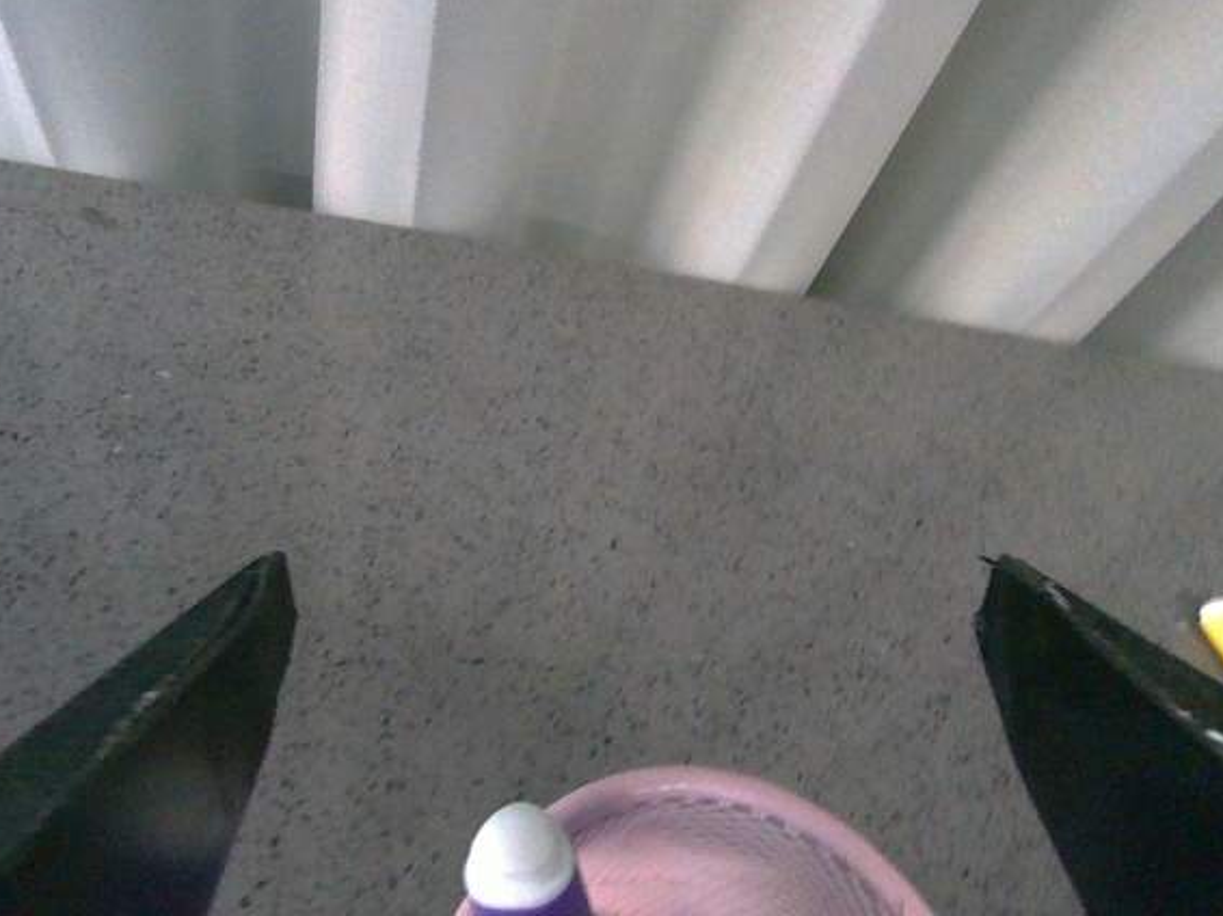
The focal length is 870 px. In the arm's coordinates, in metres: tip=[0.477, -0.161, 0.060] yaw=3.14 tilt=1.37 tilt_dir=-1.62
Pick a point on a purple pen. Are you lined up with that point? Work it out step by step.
Purple pen: at (521, 863)
Spot straight below the gripper: below the picture
Offset right in the picture ~ -0.005 m
Offset up in the picture ~ -0.019 m, ignoring height (the point only appears above the landing spot because of the viewpoint)
Picture right, in the arm's axes = (cos(yaw), sin(yaw)) = (cos(3.14), sin(3.14)) = (-1.000, 0.002)
Picture up, in the arm's axes = (-sin(yaw), cos(yaw)) = (-0.002, -1.000)
Move = offset right * picture right + offset up * picture up = -0.005 * (-1.000, 0.002) + (-0.019) * (-0.002, -1.000) = (0.005, 0.019) m
Goal = tip + move = (0.477, -0.161) + (0.005, 0.019) = (0.482, -0.142) m
Distance to move = sqrt(0.005**2 + 0.019**2) = 0.01965 m
Lined up (within 0.02 m)? 0.01965 < 0.02, so yes
